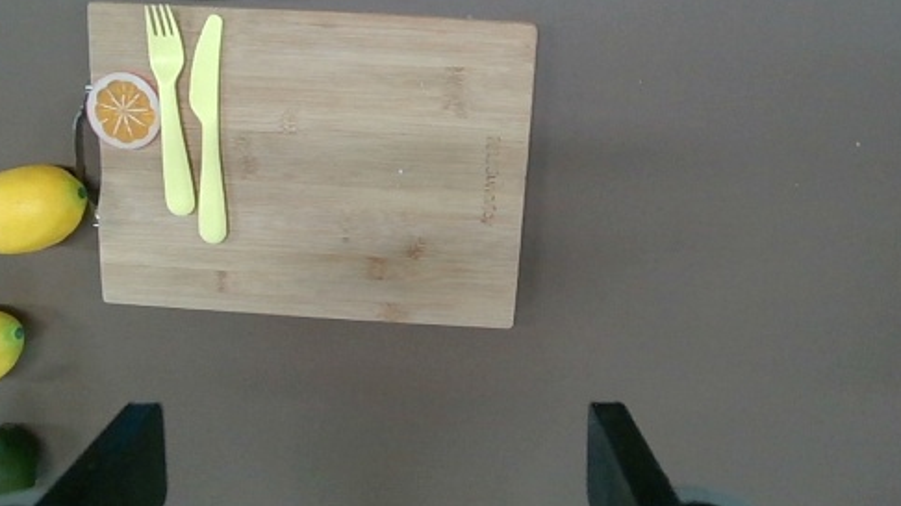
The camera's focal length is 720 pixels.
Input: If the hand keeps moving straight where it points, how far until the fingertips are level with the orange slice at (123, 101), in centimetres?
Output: 38.3 centimetres
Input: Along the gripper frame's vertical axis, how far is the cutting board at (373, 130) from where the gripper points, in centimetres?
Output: 4.1 centimetres up
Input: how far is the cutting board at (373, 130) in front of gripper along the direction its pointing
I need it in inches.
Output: 15.1 inches
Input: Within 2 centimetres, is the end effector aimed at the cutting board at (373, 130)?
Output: nope
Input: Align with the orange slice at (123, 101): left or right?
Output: left
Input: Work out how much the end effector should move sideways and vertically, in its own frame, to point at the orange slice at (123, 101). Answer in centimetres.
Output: 21.7 centimetres left, 6.4 centimetres up
